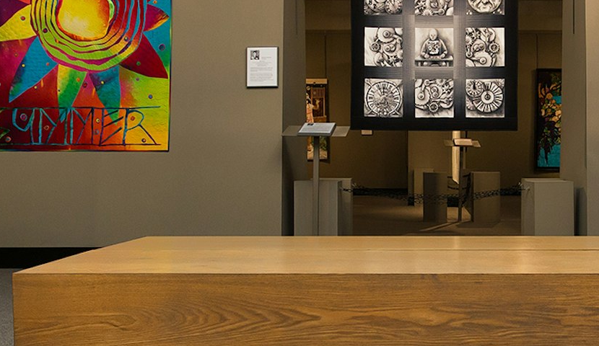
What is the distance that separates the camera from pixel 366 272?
202cm

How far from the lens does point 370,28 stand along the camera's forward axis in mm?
5646

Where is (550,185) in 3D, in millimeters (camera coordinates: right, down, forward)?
(1867, 96, 4872)

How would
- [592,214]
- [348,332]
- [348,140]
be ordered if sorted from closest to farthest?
[348,332] < [592,214] < [348,140]

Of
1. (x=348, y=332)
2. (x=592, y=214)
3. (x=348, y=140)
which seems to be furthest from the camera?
(x=348, y=140)

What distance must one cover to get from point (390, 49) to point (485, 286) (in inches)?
153

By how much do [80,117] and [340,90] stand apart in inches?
399

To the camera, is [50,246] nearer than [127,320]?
No

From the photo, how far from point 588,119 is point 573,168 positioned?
1.98 feet

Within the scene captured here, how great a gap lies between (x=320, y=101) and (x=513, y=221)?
6.99 meters

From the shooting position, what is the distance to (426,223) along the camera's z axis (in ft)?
28.7

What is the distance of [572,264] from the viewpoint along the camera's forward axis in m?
2.03

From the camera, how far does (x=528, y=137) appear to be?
14.8 m

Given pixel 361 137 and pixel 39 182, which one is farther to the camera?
pixel 361 137

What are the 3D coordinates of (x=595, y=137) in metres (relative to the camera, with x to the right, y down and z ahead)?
(2.23, -0.27, 4.87)

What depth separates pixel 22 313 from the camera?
7.15ft

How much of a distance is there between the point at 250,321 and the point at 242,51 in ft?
11.9

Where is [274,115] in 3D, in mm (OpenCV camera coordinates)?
(-168, -447, 5402)

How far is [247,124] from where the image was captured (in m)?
5.44

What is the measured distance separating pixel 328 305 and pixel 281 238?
852mm

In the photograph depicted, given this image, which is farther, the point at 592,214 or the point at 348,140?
the point at 348,140

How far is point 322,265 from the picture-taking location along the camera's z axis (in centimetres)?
214

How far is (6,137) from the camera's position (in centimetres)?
572
